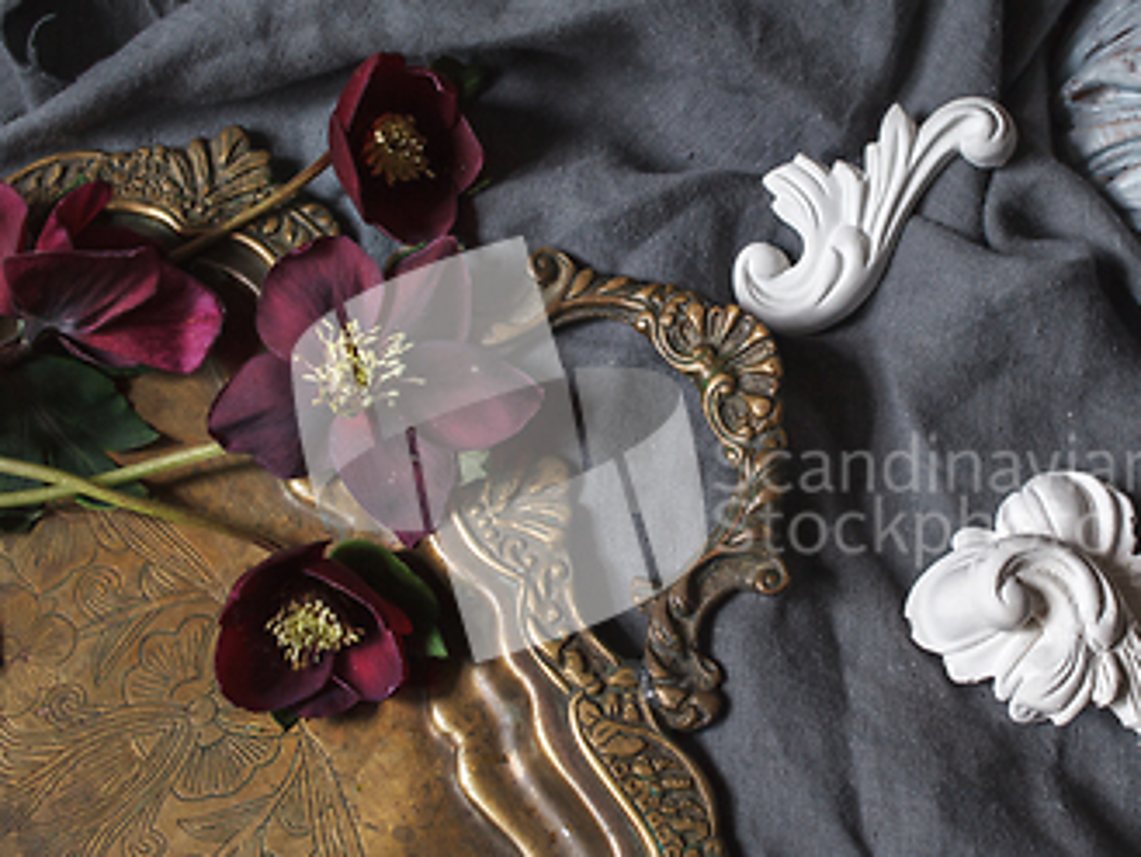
[request] How far off is the white plaster rosette from whoever took this picture, in inches? Answer in JSON.
[reply] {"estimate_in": 11.5}
[request] What distance separates the dark red hellebore flower at (74, 279) from the camera, in inches? Answer in JSON.
[reply] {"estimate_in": 11.2}
